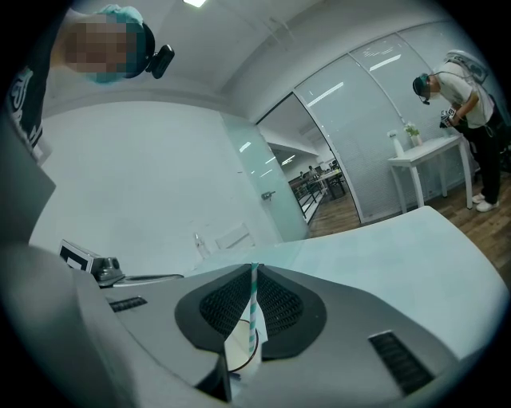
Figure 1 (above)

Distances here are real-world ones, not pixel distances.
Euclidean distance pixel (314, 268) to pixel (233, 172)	1249 millimetres.
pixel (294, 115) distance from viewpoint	2021 millimetres.
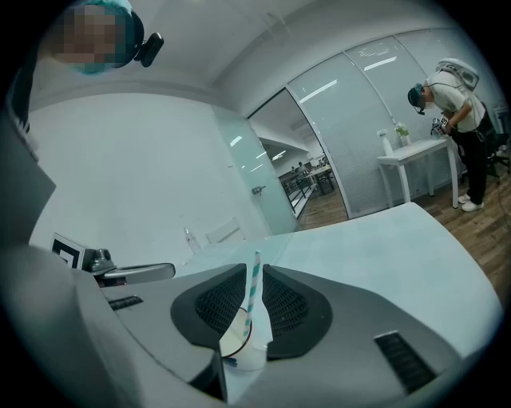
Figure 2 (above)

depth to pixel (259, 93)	1648 millimetres.
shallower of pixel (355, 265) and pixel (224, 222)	Pixel (355, 265).
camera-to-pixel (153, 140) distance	782 millimetres.
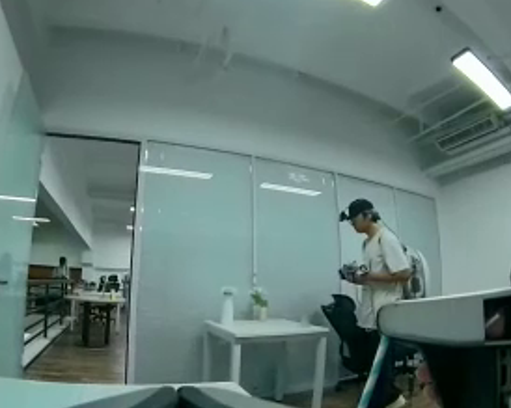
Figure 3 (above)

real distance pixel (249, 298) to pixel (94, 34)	3092 millimetres.
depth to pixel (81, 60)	2304 millimetres.
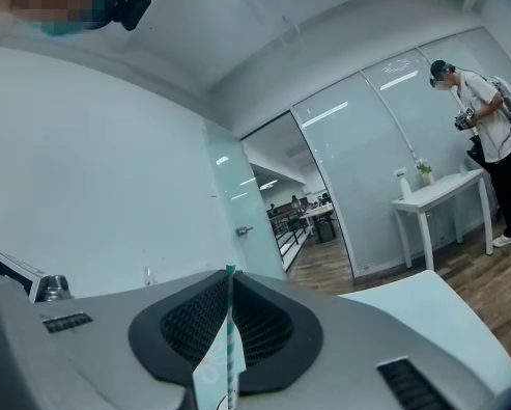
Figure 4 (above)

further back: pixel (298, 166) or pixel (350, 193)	Pixel (298, 166).
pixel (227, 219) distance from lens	1535 millimetres.
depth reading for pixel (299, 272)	2539 millimetres.
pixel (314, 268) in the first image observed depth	283 millimetres.
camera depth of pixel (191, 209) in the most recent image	1170 millimetres.
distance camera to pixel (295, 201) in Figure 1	1962 millimetres.
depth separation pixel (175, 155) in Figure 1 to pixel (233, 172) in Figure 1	412 millimetres.
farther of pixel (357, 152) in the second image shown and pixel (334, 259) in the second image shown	Pixel (357, 152) in the second image shown.
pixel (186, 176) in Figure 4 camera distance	1225 millimetres.
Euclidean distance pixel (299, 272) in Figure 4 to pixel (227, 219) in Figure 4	1729 millimetres.
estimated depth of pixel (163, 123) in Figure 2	868 millimetres.
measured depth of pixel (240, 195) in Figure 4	1752 millimetres.
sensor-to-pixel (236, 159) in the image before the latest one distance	2799 millimetres.
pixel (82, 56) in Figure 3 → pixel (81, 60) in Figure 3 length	51 millimetres.
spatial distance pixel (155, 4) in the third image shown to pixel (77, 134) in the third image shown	1369 millimetres.
